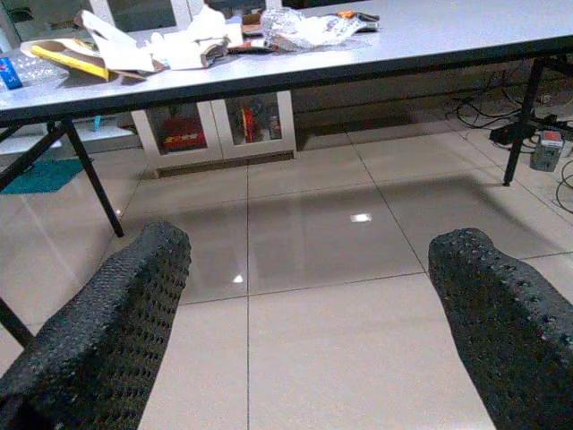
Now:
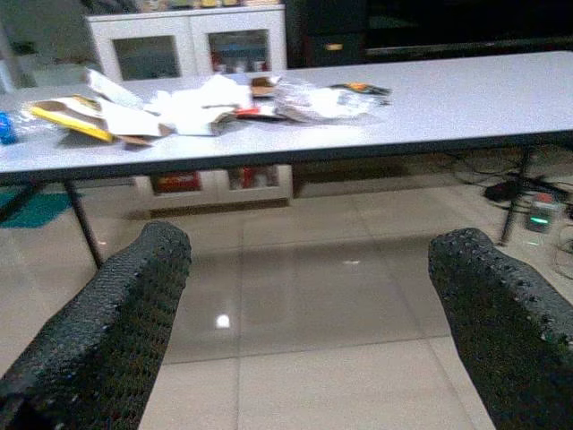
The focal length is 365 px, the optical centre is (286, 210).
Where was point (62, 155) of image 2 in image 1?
[64, 93]
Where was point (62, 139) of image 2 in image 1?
[63, 81]
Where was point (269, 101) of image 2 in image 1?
[260, 38]
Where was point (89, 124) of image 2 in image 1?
[87, 63]
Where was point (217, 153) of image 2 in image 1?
[209, 81]
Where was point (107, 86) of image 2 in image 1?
[100, 24]
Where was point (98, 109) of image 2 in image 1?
[95, 49]
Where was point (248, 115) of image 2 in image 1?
[238, 48]
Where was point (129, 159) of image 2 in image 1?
[126, 91]
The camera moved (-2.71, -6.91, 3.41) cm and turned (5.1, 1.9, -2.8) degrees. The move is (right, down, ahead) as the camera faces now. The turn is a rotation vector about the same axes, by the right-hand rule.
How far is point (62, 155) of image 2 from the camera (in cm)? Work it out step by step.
Match in image 1: (64, 93)
Lens distortion: small
Corrected for the turn = (64, 93) rotated by (-5.1, -1.9, 2.8) degrees = (58, 115)
Parallax in y = 115 - 155 = -40 px
Pixels from centre = 115 - 210 = -95 px
Depth = (focal length * move down - pixels from centre * move ahead) / parallax = (365 * (-6.91) - (-95) * 3.41) / (-40) = (-2522.15 - (-323.95)) / (-40) = -2198.2 / (-40) = 55.0 cm
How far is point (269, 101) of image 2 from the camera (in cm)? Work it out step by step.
Match in image 1: (260, 38)
Lens distortion: small
Corrected for the turn = (260, 38) rotated by (-5.1, -1.9, 2.8) degrees = (256, 75)
Parallax in y = 75 - 101 = -26 px
Pixels from centre = 75 - 210 = -135 px
Depth = (focal length * move down - pixels from centre * move ahead) / parallax = (365 * (-6.91) - (-135) * 3.41) / (-26) = (-2522.15 - (-460.35)) / (-26) = -2061.8 / (-26) = 79.3 cm
